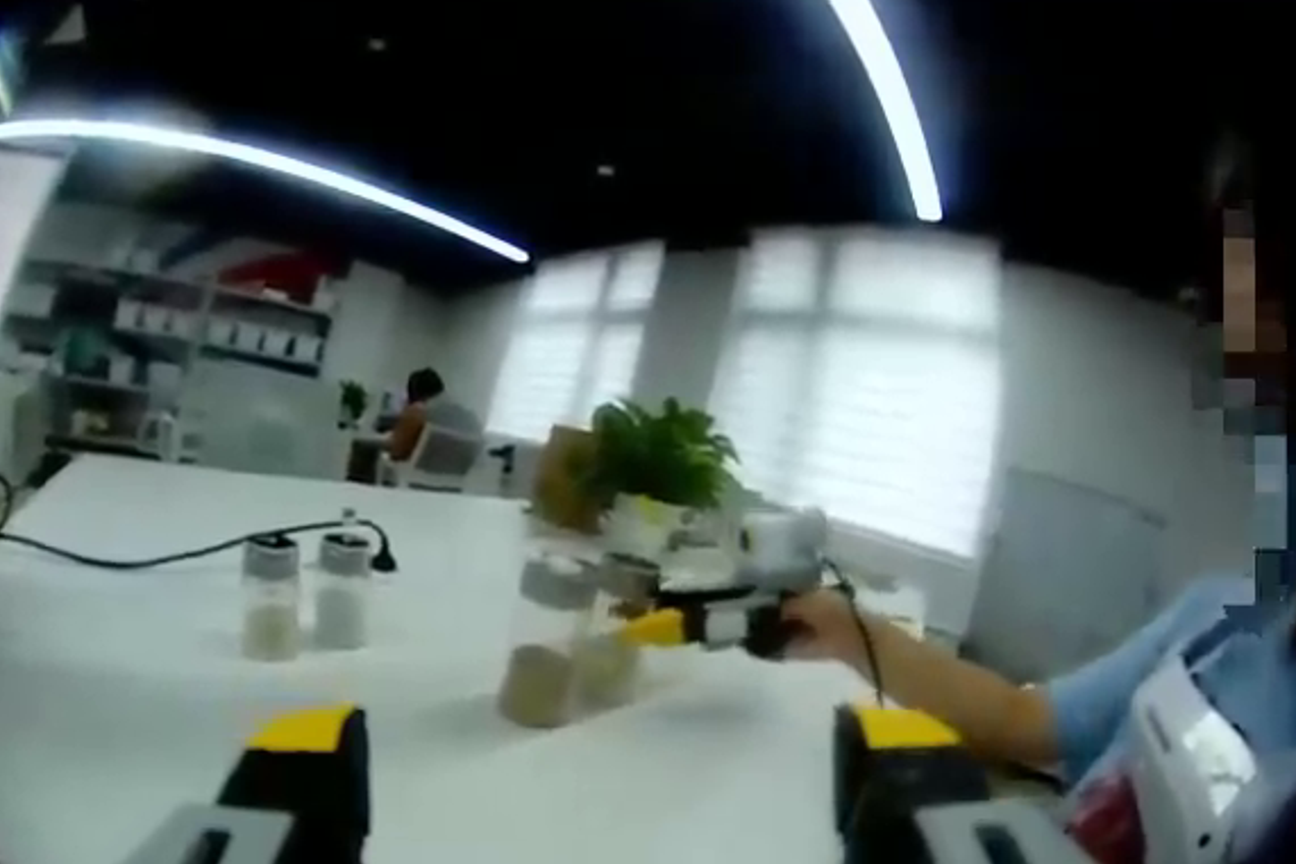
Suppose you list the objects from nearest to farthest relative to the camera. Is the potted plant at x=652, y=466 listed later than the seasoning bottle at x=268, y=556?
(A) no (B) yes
(B)
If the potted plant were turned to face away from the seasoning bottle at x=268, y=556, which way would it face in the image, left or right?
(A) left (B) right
(B)
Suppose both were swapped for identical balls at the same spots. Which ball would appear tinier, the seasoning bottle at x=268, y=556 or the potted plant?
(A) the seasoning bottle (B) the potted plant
(B)
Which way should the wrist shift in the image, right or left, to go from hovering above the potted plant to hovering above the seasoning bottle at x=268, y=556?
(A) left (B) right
(A)
